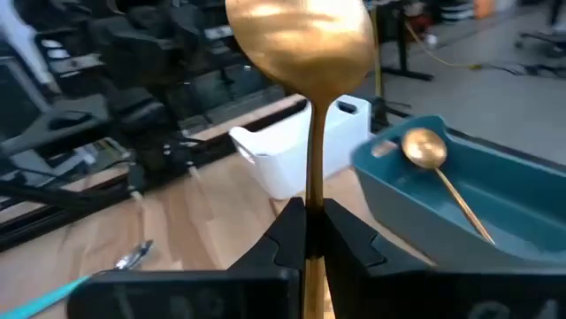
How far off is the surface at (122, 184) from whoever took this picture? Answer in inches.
About 21 in.
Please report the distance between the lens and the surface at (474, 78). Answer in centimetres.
About 260 cm.
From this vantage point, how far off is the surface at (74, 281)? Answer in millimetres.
About 361 mm.
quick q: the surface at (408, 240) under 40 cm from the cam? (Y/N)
Y.
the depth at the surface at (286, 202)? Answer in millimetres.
About 409 mm.
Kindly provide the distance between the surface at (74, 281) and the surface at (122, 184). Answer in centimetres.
About 21 cm.
